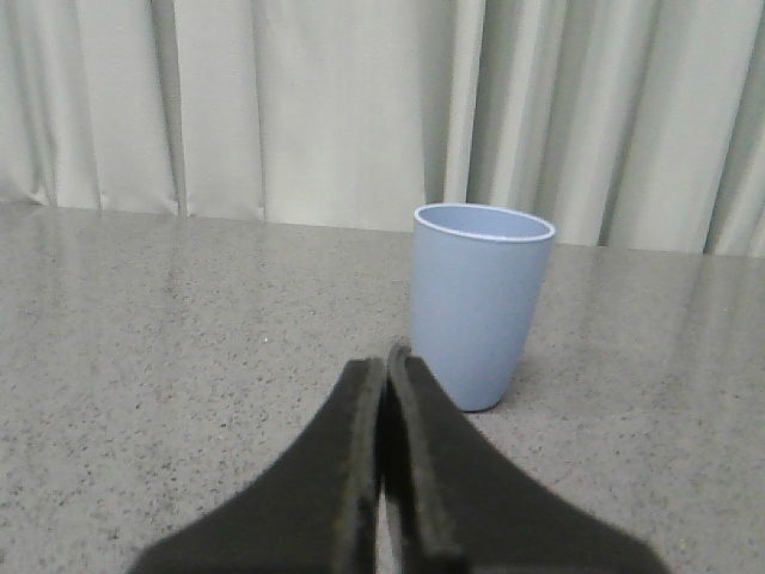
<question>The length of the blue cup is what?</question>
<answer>About 0.122 m</answer>
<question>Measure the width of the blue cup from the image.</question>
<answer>About 0.066 m</answer>
